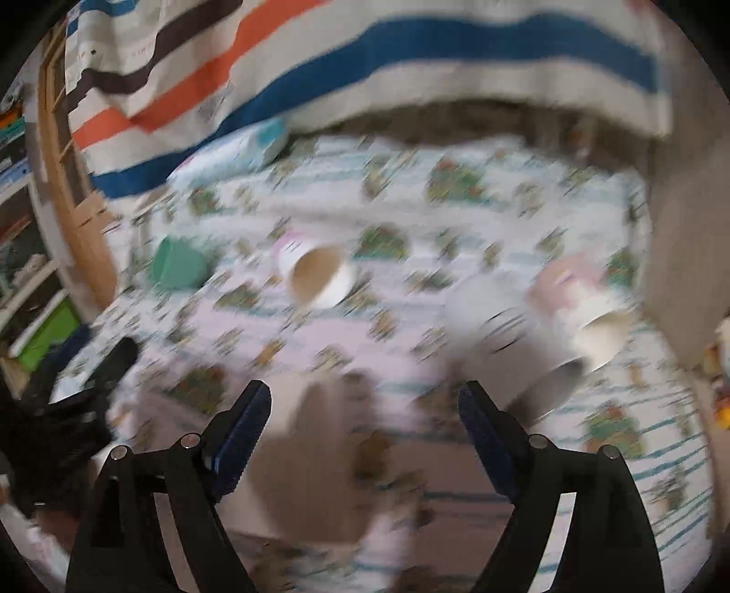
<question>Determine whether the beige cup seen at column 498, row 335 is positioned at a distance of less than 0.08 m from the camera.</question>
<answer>No.</answer>
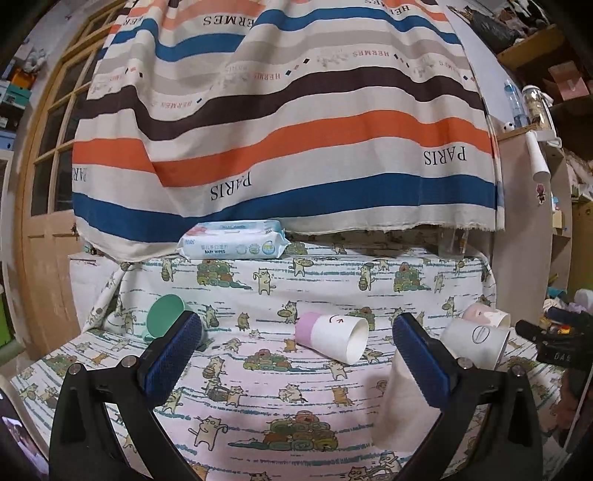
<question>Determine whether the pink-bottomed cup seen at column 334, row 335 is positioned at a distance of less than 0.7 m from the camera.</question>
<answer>Yes.</answer>
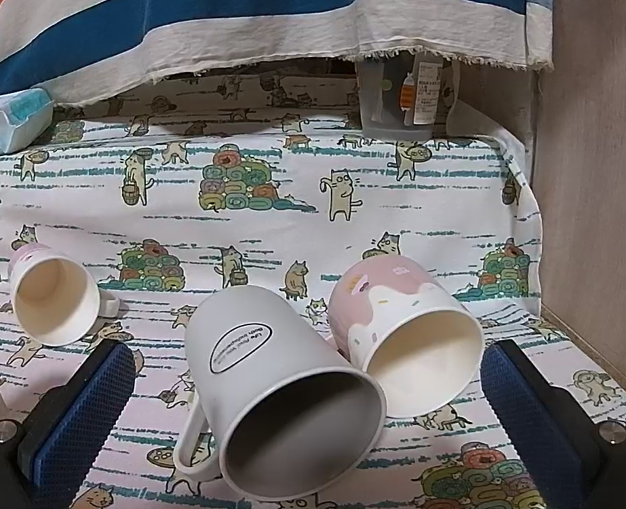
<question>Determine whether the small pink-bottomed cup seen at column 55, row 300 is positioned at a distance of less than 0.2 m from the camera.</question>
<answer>No.</answer>
